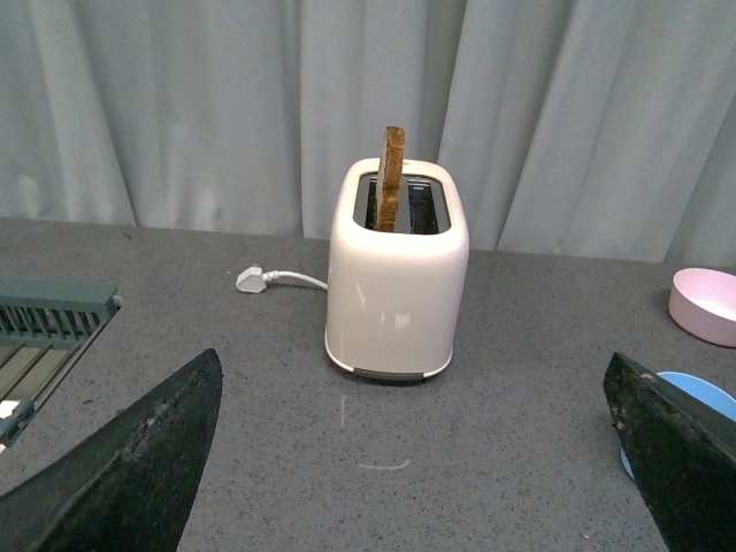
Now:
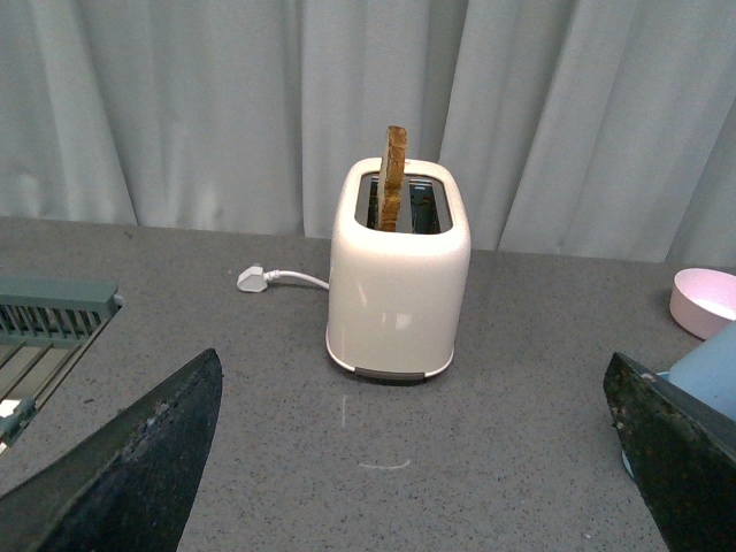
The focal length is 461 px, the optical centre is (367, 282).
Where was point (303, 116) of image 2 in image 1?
[301, 117]
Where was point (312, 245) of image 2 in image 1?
[311, 245]
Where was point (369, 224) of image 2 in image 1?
[368, 225]
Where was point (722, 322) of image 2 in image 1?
[722, 322]
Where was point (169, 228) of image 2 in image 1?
[168, 229]
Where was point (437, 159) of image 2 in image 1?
[436, 159]
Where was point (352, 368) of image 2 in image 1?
[351, 368]
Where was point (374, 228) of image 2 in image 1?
[372, 228]
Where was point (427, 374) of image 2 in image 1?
[425, 374]
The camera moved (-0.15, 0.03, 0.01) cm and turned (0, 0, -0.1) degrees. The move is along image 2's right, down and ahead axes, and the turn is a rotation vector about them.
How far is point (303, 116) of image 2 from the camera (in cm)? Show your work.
Match in image 1: (301, 117)
Lens distortion: small
Corrected for the turn = (301, 117) rotated by (0, 0, 0.1) degrees = (301, 117)
Shift in x = 301 − 303 = -2 px, too small to triangulate
Depth ≈ 61.6 cm
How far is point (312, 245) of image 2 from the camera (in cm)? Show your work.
Match in image 1: (311, 245)
Lens distortion: small
Corrected for the turn = (311, 245) rotated by (0, 0, 0.1) degrees = (311, 245)
Shift in x = 311 − 312 = -1 px, too small to triangulate
Depth ≈ 69.8 cm
